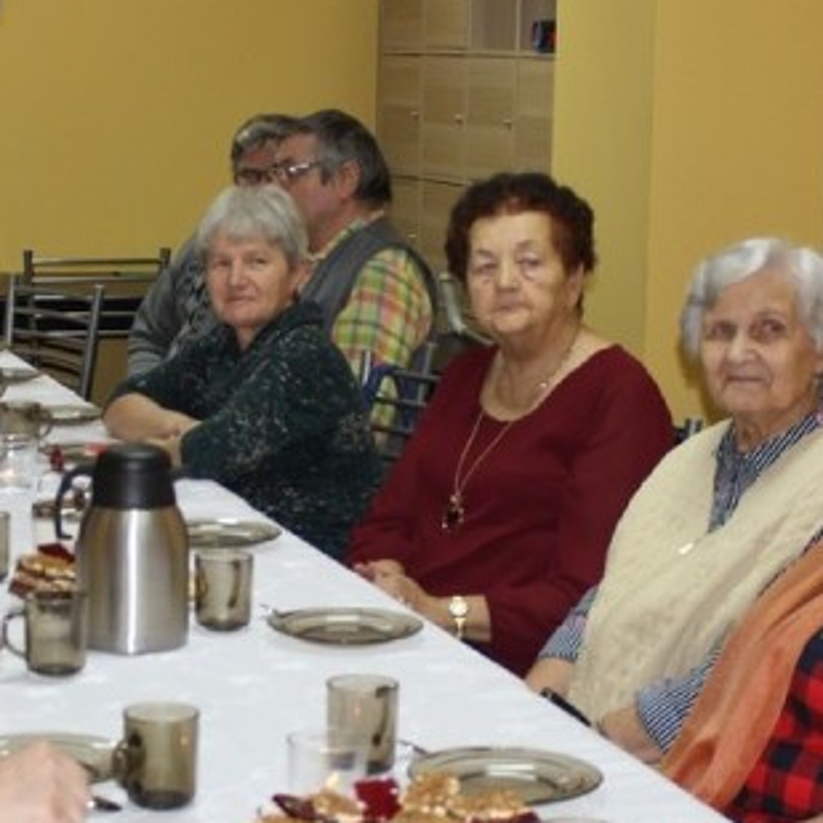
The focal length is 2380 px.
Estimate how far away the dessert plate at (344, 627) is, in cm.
290.2
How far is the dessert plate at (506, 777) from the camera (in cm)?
227.3
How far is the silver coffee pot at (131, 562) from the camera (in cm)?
275.8
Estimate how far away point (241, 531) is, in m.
3.518
